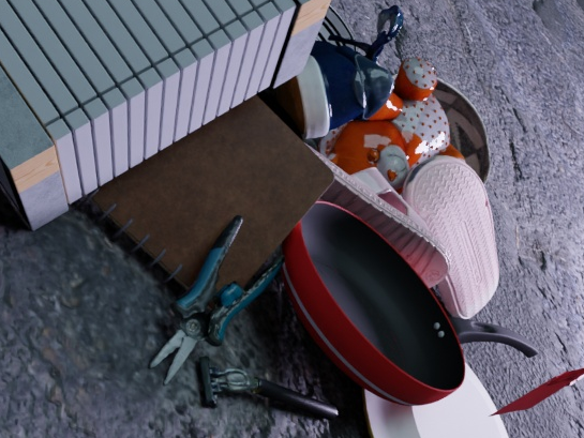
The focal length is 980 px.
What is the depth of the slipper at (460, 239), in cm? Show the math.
Opposite edges: (431, 158), (484, 307)
Physical size across the line of sight ≈ 17.6 cm
Size in the image = √((484 − 431)² + (307 − 158)²) = 158 px
Depth = focal length × physical size / size in the image = 980 × 17.6 / 158 = 109.2 cm
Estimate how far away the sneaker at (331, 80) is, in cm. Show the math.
Opposite edges: (275, 90), (395, 38)
Physical size across the line of sight ≈ 13.6 cm
Size in the image = √((395 − 275)² + (90 − 38)²) = 131 px
Depth = focal length × physical size / size in the image = 980 × 13.6 / 131 = 101.7 cm
